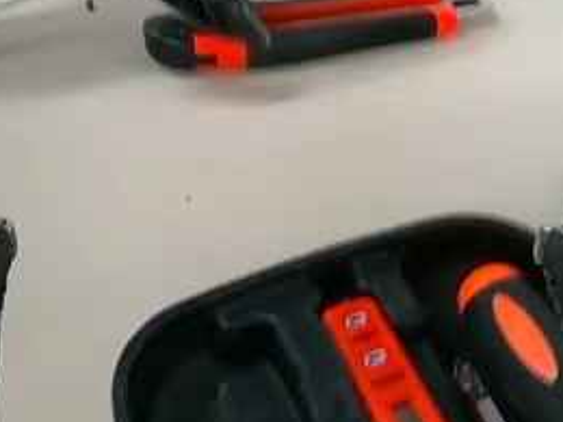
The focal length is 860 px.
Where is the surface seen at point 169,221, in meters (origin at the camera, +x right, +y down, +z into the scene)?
(-0.040, 0.004, 0.309)

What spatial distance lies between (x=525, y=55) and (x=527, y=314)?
13.8 centimetres

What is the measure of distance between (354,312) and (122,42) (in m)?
0.195

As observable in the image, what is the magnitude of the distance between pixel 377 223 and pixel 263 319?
0.064 m

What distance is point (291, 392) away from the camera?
0.249 meters

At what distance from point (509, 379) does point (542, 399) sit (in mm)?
10

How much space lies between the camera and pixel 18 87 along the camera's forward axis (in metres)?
0.371

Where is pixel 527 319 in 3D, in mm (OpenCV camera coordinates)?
(70, 31, 248)

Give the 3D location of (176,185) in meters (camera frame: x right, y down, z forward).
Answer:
(-0.039, -0.010, 0.321)

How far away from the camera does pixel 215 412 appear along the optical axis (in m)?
0.248

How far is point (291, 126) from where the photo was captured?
337 millimetres

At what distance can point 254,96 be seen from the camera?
1.155 ft

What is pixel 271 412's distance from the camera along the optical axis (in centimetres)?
25.0

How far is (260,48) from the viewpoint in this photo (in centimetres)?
35.3

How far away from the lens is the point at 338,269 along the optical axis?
0.264 meters

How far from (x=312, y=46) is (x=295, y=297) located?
134 mm

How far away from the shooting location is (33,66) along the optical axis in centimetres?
38.2

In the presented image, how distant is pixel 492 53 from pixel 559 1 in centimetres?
4.6
